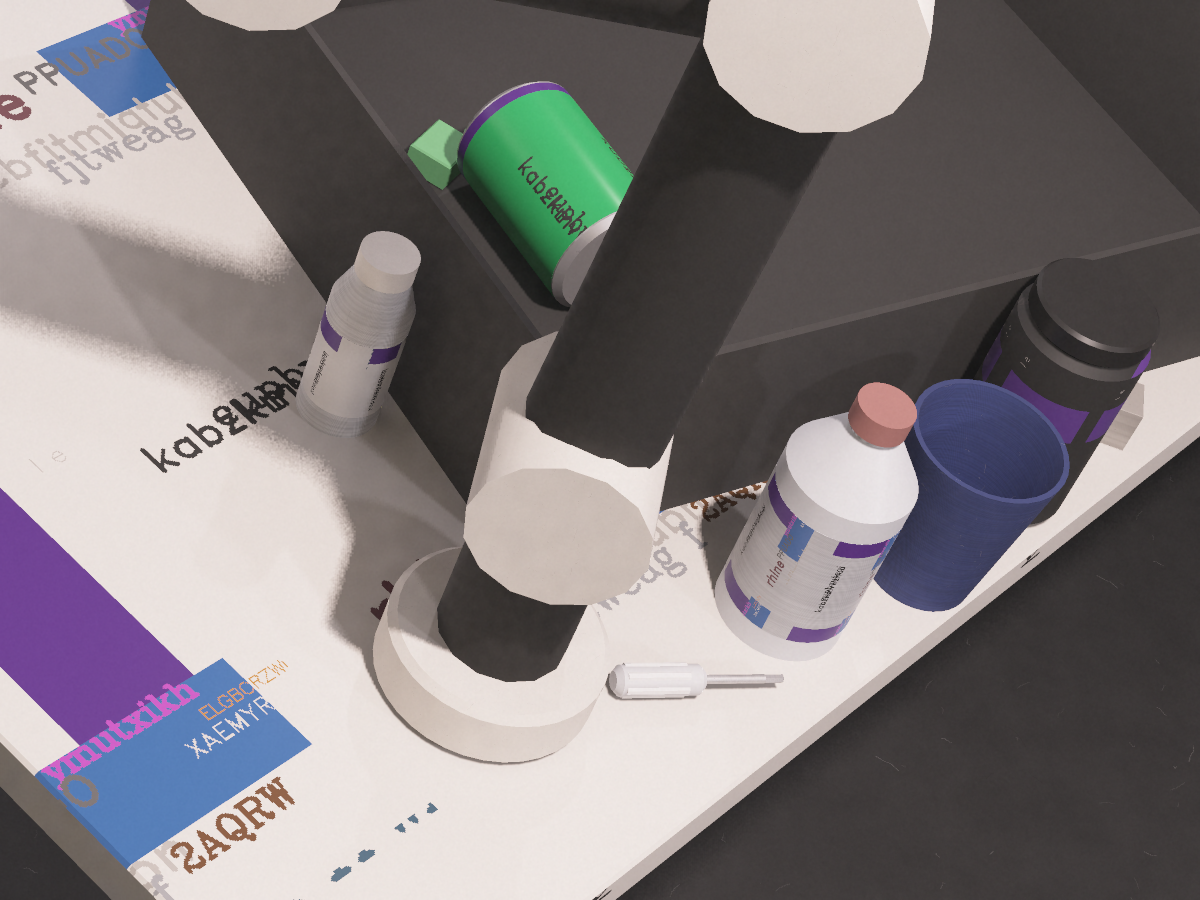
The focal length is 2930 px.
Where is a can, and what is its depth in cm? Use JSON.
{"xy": [545, 180], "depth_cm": 156.1}
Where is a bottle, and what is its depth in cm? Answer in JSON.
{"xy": [360, 338], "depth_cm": 142.8}
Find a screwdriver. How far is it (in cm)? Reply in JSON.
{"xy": [673, 679], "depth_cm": 141.3}
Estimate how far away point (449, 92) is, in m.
1.689
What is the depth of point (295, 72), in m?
1.516
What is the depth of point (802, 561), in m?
1.418
